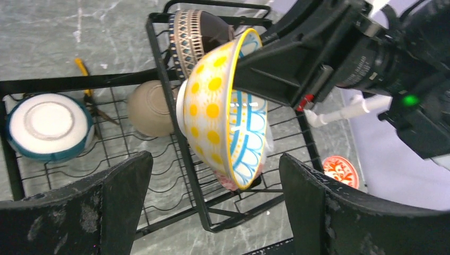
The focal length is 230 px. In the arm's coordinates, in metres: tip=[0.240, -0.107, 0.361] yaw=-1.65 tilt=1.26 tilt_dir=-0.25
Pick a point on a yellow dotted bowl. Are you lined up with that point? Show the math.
Yellow dotted bowl: at (222, 111)
Where the gripper would land, going straight down: (215, 155)
Error right in the image ≈ -0.008 m (measured in the arm's xy plane; from this camera angle, the point appears right of the landing spot)
Error up in the image ≈ 0.020 m
Image right, in the arm's axes = (cos(yaw), sin(yaw)) = (cos(-1.65), sin(-1.65)) = (-0.079, -0.997)
Image up, in the arm's axes = (-sin(yaw), cos(yaw)) = (0.997, -0.079)
Move = error right * image right + error up * image up = -0.008 * (-0.079, -0.997) + 0.020 * (0.997, -0.079) = (0.021, 0.006) m
Target = tip + move = (0.240, -0.107) + (0.021, 0.006) = (0.261, -0.101) m
Length of the move = sqrt(0.021^2 + 0.006^2) = 0.022 m
Lined up (within 0.02 m)? 0.022 >= 0.02, so no
